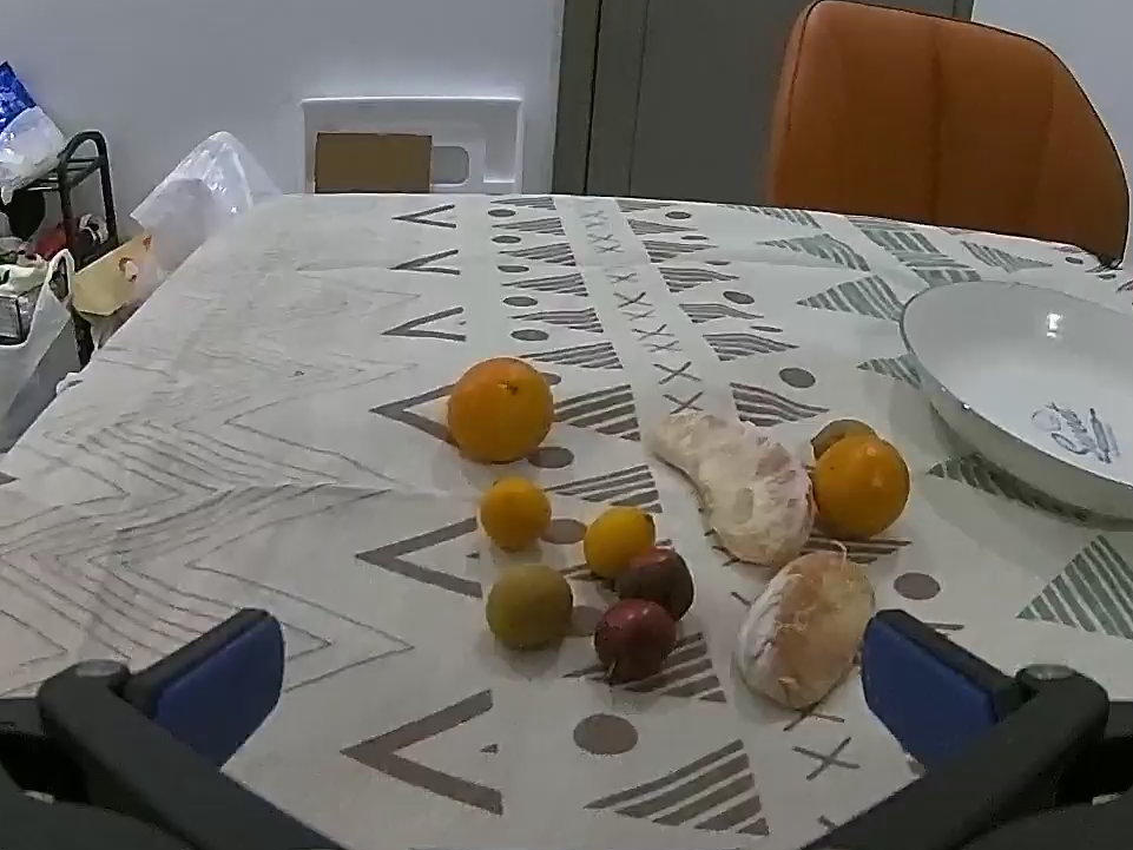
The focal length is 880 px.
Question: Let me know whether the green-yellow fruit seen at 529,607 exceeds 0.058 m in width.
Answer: No.

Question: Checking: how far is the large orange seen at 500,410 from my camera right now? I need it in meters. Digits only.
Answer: 0.34

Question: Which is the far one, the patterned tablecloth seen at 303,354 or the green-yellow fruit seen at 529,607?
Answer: patterned tablecloth

